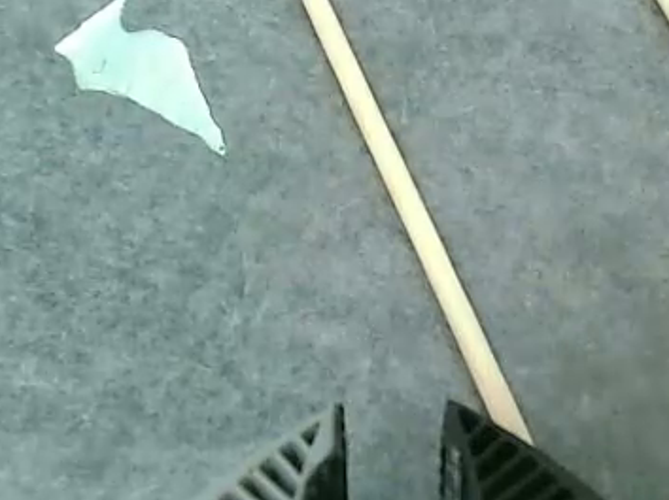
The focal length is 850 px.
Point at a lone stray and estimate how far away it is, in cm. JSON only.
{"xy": [403, 202], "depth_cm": 18.4}
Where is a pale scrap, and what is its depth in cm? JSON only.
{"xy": [138, 66], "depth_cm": 18.9}
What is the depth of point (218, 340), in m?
0.17
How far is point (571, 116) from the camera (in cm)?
20.2
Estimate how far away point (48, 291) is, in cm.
16.8
